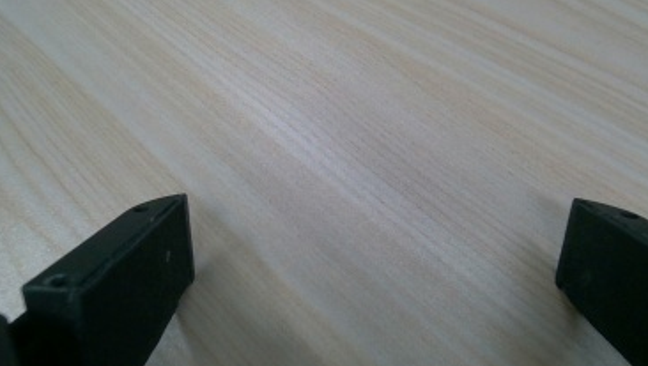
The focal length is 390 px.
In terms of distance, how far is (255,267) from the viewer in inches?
3.91

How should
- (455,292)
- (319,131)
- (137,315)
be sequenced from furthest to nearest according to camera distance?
(319,131), (455,292), (137,315)

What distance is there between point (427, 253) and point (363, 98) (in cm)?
5.3

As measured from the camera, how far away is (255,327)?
0.093 metres

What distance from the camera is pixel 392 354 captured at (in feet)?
0.292

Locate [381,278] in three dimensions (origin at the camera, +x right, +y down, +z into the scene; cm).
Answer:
(1.5, 2.4, 9.7)

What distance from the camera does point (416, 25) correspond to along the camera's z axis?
13.7 cm

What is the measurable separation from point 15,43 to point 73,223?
8.0 cm

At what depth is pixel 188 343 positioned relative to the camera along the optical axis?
0.092 metres

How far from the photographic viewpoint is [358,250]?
0.100 m

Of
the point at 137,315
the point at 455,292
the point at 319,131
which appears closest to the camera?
the point at 137,315

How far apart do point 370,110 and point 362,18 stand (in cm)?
4.2

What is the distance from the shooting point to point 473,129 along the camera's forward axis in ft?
0.381

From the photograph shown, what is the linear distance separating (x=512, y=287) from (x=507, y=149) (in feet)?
0.135

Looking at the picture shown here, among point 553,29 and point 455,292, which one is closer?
point 455,292

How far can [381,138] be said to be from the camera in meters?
0.116

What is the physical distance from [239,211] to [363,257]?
0.118 feet

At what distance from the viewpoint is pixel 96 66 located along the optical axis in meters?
0.133

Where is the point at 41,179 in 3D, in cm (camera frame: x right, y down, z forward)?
(-8.2, -0.1, 11.3)

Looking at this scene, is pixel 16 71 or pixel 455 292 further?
pixel 16 71

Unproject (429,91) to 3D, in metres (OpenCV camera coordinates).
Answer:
(0.034, -0.030, 0.123)

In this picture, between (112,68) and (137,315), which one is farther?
(112,68)

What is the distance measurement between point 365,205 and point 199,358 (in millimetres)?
55
